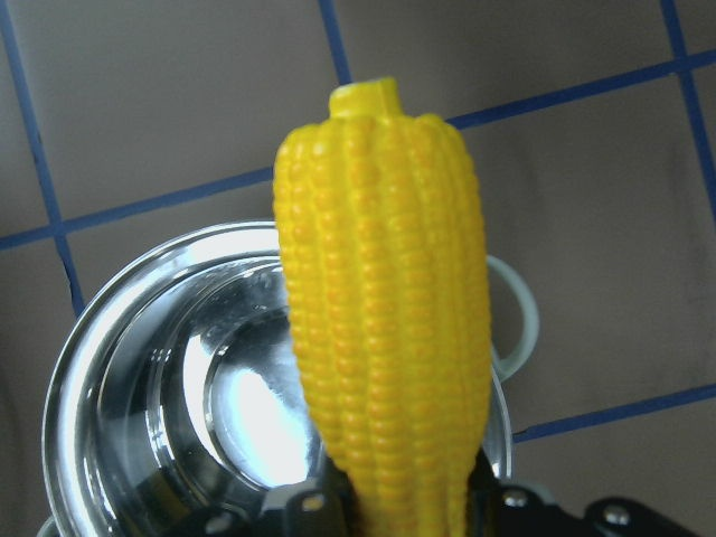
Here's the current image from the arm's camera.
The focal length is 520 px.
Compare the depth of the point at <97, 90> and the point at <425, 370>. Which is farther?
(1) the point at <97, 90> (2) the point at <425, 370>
(1)
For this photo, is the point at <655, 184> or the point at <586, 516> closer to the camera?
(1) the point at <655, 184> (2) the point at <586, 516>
(2)
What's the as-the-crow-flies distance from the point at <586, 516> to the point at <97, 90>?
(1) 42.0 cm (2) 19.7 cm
(1)
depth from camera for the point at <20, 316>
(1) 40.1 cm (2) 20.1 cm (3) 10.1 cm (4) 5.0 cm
(1)
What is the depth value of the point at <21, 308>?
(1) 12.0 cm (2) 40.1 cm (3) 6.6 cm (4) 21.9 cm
(2)
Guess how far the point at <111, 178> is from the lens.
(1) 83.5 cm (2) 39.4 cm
(2)
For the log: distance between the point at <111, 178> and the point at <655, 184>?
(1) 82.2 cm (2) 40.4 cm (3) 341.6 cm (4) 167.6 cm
(2)
